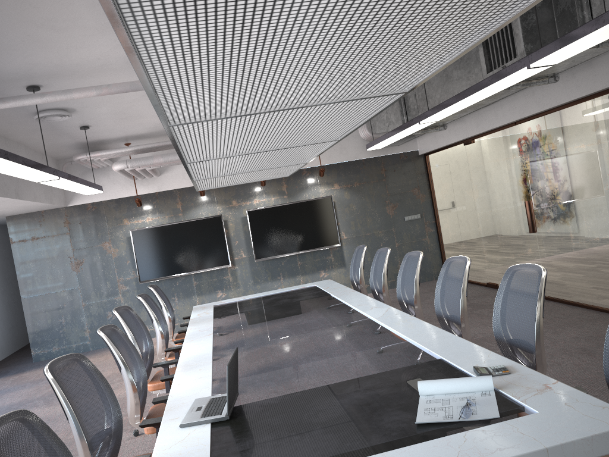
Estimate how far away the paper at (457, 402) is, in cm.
239.5
